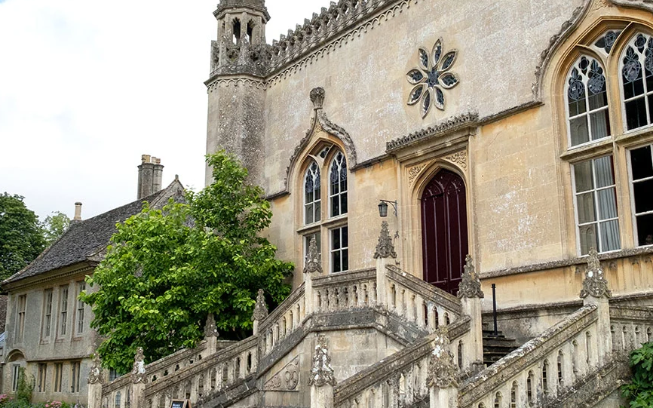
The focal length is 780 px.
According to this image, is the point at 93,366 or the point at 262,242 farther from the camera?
the point at 262,242

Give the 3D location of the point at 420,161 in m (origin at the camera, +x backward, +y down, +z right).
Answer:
(-16.76, -0.92, 2.01)

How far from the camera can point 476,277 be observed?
12178mm

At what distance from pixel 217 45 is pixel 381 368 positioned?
1384 cm

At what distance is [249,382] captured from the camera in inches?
632

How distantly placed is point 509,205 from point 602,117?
2.32m

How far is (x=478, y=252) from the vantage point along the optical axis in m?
15.1

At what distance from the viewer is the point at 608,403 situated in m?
10.1

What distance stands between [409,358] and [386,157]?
7022mm

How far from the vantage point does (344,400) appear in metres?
10.8

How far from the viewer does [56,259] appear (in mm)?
34379

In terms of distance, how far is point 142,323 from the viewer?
17.9m

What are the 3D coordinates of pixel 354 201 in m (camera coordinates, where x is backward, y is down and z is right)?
(-18.37, -0.06, 0.64)

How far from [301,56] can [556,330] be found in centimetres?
1285

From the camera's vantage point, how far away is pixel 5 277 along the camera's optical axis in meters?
64.5

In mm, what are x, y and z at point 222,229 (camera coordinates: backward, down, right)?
(-19228, 624, -2541)

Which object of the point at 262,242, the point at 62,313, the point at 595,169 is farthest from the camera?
the point at 62,313

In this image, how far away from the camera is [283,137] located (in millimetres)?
21262

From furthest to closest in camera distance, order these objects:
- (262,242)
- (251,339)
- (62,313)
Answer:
(62,313)
(262,242)
(251,339)

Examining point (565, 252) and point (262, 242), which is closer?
point (565, 252)

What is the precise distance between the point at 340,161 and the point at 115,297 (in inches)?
249

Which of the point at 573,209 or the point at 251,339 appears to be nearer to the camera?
the point at 573,209

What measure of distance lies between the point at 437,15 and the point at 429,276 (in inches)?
223
